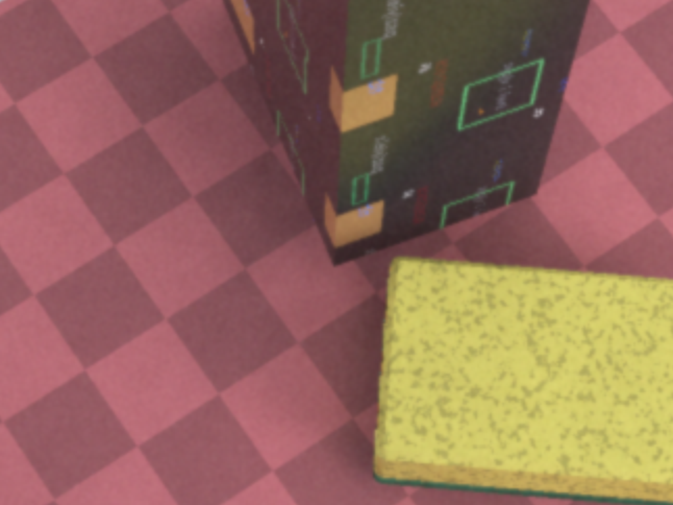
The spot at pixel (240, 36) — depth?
63.9 cm
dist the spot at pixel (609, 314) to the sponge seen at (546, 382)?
2.6 cm
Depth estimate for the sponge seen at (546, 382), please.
58.0 cm
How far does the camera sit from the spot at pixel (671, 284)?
59.1 cm
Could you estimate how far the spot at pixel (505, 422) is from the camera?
57.6 cm
